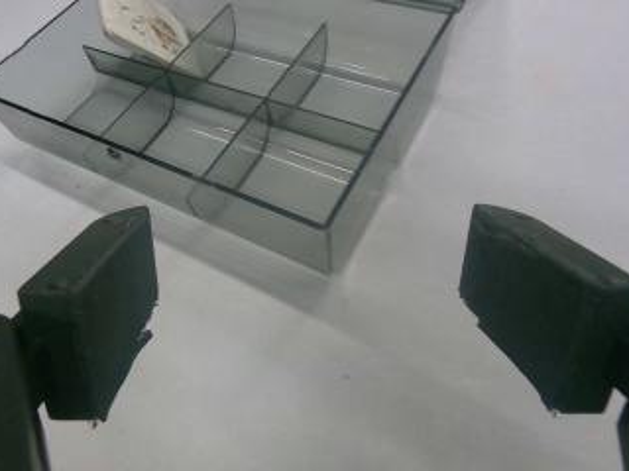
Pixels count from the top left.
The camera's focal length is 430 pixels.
| distance between the spot at pixel column 38, row 265 and the packet at column 142, row 24 | 13.0cm. |
| distance camera to the packet at column 142, row 24 | 21.0cm. |
| range the box at column 256, row 128 to the spot at pixel column 608, row 417 | 16.5cm. |
